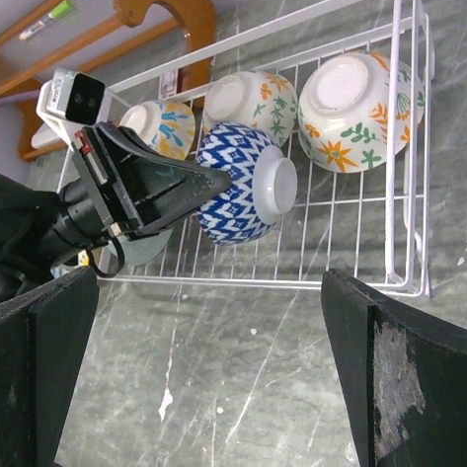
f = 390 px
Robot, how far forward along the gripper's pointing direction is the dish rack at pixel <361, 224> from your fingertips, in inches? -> About 6.7 inches.
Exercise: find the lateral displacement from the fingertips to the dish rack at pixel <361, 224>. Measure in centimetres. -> 14.3 centimetres to the right.
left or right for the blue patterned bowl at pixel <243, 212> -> Right.
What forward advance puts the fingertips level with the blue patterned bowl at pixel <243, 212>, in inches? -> About 5.3 inches.
